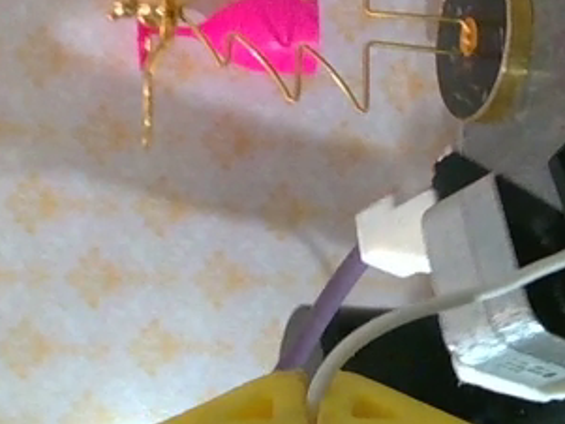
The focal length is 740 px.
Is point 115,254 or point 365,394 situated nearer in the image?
point 365,394

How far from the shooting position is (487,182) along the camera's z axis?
0.175 m

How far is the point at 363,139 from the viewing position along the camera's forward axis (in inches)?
30.72

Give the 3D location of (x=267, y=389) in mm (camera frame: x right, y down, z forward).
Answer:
(-2, 20, 87)

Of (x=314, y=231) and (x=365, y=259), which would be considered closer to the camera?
(x=365, y=259)

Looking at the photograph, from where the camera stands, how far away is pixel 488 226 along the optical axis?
0.555 feet

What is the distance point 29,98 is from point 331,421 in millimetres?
691

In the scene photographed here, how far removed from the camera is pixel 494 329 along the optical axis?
0.164 m

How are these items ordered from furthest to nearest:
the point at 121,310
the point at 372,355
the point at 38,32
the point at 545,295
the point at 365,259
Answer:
the point at 121,310, the point at 38,32, the point at 372,355, the point at 365,259, the point at 545,295

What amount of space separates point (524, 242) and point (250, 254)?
24.01 inches

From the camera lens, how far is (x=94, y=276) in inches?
29.33

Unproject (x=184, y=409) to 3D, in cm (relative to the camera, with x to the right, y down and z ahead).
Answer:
(-9.9, 20.1, 78.1)

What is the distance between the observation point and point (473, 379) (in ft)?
0.597

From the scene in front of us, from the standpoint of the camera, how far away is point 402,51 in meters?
0.776

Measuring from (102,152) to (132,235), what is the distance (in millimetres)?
87

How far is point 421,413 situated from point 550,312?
98 millimetres

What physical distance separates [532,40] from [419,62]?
0.700 feet

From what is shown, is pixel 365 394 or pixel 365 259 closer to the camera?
pixel 365 394

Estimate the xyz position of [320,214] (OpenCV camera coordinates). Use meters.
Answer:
(0.040, 0.002, 0.782)

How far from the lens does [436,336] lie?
0.247 m

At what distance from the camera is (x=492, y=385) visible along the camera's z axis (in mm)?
187

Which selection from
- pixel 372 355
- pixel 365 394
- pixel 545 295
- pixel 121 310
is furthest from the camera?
pixel 121 310
